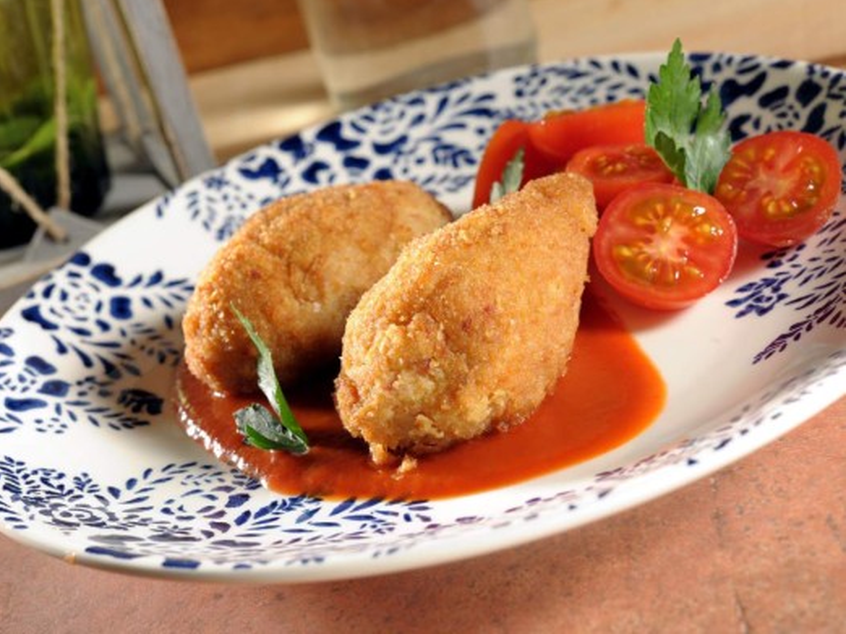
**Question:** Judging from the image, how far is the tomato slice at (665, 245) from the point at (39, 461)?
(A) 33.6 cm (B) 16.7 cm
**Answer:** (B)

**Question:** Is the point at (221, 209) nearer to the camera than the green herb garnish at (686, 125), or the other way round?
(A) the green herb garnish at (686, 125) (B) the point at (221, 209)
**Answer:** (A)

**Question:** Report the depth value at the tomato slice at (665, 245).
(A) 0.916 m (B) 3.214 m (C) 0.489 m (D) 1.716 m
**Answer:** (C)

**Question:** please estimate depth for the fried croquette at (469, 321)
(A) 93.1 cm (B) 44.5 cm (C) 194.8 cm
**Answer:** (B)

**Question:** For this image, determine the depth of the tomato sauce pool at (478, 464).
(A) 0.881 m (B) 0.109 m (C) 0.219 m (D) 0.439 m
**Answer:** (D)

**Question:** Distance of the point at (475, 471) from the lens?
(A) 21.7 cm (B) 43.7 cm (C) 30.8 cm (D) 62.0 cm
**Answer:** (B)

